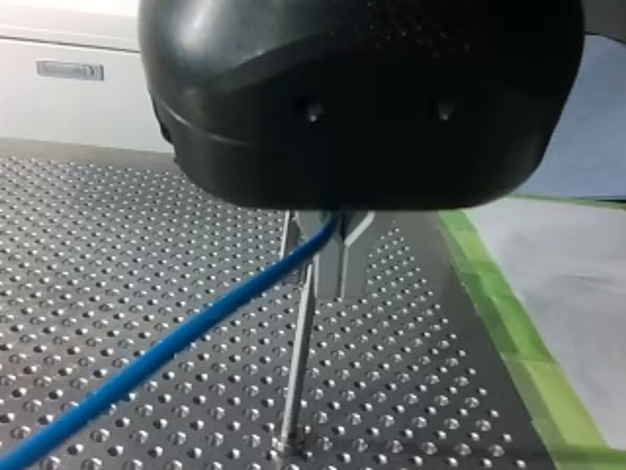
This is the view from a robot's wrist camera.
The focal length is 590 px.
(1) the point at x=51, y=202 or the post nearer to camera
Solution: The post.
